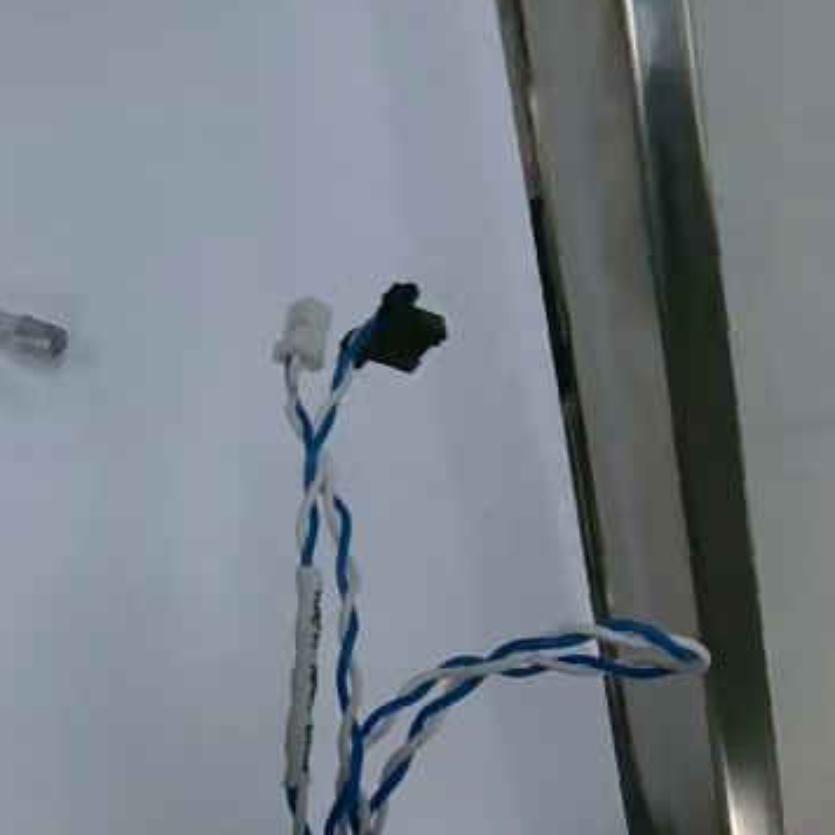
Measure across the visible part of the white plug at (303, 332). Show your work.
True size ≈ 1.2 cm
Endpoints: (298, 357), (312, 298)
Size in the image = √((312 - 298)² + (357 - 298)²) = 61 px
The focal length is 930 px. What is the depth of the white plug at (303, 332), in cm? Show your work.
Distance from the camera = focal length × true size / size in the image = 930 × 1.2 / 61 = 18.3 cm
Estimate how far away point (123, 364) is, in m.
0.183
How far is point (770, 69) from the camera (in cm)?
17.8
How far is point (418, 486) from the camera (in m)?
0.190
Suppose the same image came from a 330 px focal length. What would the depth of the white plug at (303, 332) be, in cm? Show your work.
Distance from the camera = focal length × true size / size in the image = 330 × 1.2 / 61 = 6.5 cm
